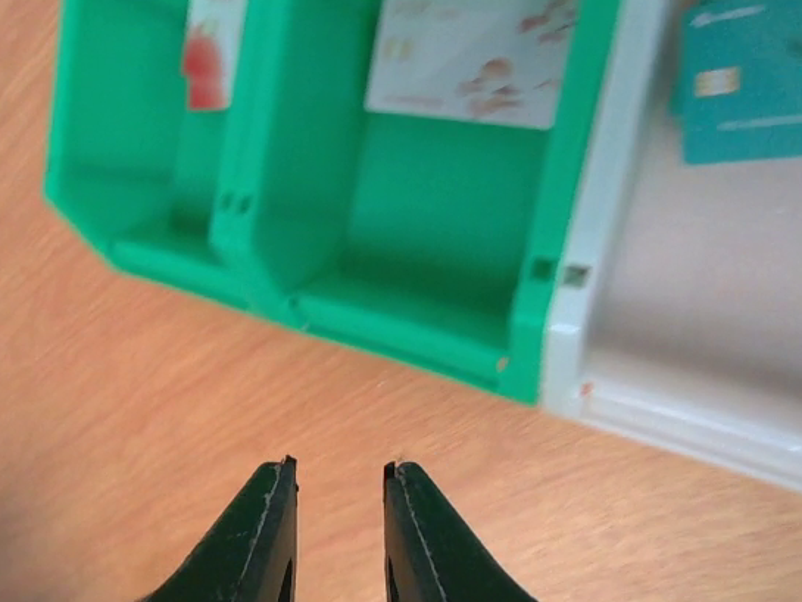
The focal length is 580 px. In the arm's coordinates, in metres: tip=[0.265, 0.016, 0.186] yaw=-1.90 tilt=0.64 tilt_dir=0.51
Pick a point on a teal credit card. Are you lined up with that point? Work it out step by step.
Teal credit card: pixel (746, 47)
Going straight down, the gripper lands at: (511, 368)
Offset right in the image ≈ 0.070 m
Offset up in the image ≈ 0.108 m
Image right, in the arm's axes = (cos(yaw), sin(yaw)) = (cos(-1.90), sin(-1.90)) = (-0.323, -0.946)
Image up, in the arm's axes = (-sin(yaw), cos(yaw)) = (0.946, -0.323)
Move = offset right × image right + offset up × image up = 0.070 × (-0.323, -0.946) + 0.108 × (0.946, -0.323) = (0.080, -0.101) m
Goal = tip + move = (0.265, 0.016) + (0.080, -0.101) = (0.345, -0.085) m
Distance to move = √(0.080² + (-0.101)²) = 0.129 m
Lined up (within 0.02 m)? 0.129 ≥ 0.02, so no
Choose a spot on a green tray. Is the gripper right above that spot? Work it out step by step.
Green tray: pixel (401, 237)
Going straight down, the gripper lands at: (511, 368)
Offset right in the image ≈ -0.062 m
Offset up in the image ≈ 0.050 m
Image right, in the arm's axes = (cos(yaw), sin(yaw)) = (cos(-1.90), sin(-1.90)) = (-0.323, -0.946)
Image up, in the arm's axes = (-sin(yaw), cos(yaw)) = (0.946, -0.323)
Move = offset right × image right + offset up × image up = -0.062 × (-0.323, -0.946) + 0.050 × (0.946, -0.323) = (0.067, 0.043) m
Goal = tip + move = (0.265, 0.016) + (0.067, 0.043) = (0.332, 0.059) m
Distance to move = √(0.067² + 0.043²) = 0.080 m
Lined up (within 0.02 m)? 0.080 ≥ 0.02, so no
